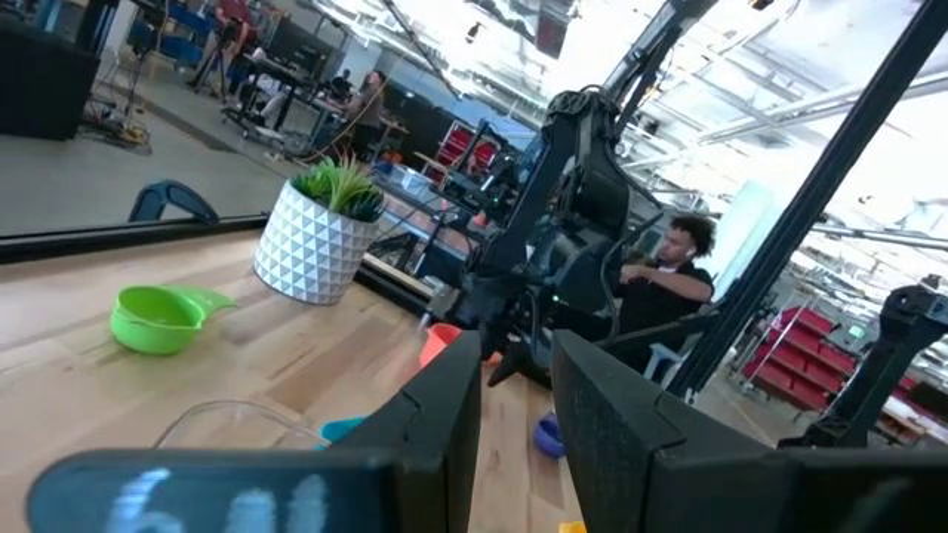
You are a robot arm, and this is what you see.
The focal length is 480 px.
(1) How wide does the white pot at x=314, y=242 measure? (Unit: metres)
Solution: around 0.123 m
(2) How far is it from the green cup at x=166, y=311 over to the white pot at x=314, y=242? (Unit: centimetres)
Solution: around 20.1 cm
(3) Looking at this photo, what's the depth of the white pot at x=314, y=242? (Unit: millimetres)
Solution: around 597 mm
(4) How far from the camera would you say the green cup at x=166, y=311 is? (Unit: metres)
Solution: around 0.425 m
